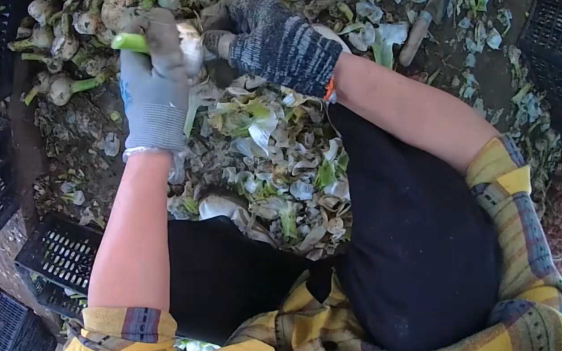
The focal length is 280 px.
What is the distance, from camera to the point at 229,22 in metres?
0.217

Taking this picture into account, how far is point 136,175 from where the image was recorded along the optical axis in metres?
0.206

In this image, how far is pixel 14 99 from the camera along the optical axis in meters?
0.365

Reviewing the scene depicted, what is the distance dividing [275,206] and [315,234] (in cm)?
10.3

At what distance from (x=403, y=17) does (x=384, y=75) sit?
1.192 ft

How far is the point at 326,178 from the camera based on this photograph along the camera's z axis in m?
0.495

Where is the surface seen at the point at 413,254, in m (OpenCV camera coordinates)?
(0.088, 0.052, 0.161)

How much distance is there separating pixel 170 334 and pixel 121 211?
13.1cm

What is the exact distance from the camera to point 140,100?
0.199 metres

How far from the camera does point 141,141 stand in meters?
0.204

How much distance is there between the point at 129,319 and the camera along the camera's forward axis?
19.2 centimetres

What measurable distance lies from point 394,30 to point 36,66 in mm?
753

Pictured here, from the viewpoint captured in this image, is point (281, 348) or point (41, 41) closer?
point (281, 348)

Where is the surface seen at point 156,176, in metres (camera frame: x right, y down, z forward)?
(-0.105, 0.002, 0.218)

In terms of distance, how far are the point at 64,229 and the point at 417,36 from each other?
1025 mm

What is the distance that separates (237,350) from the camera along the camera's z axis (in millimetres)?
212

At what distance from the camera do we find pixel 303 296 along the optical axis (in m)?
0.353

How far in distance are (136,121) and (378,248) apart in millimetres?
218

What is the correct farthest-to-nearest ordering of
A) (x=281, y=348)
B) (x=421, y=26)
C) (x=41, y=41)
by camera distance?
(x=421, y=26) → (x=41, y=41) → (x=281, y=348)

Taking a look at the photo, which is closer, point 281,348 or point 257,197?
point 281,348

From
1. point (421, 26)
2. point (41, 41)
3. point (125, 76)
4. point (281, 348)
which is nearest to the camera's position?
point (125, 76)

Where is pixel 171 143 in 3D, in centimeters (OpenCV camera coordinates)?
(-9.0, -2.6, 21.4)
